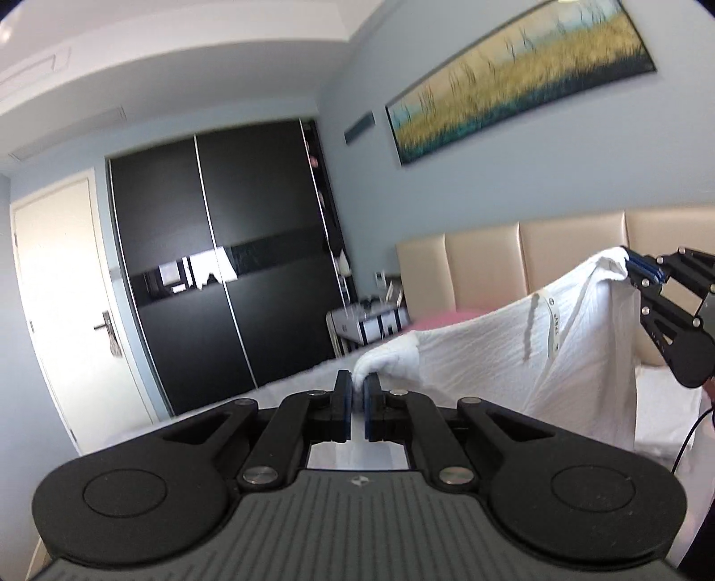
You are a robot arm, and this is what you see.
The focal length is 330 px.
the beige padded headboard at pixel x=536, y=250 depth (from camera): 116.5 cm.
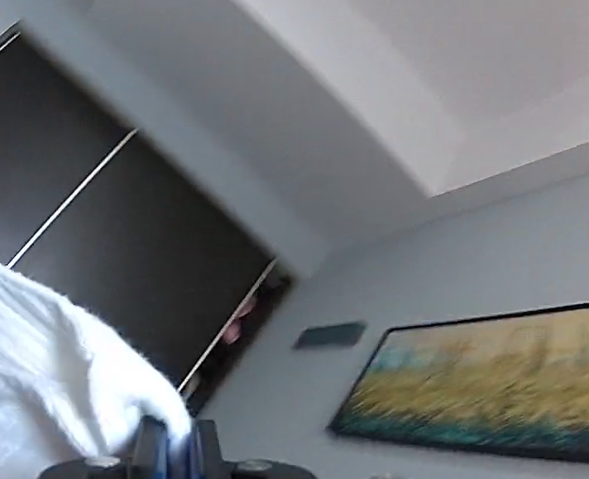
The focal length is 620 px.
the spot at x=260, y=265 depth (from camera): 294.8 cm.
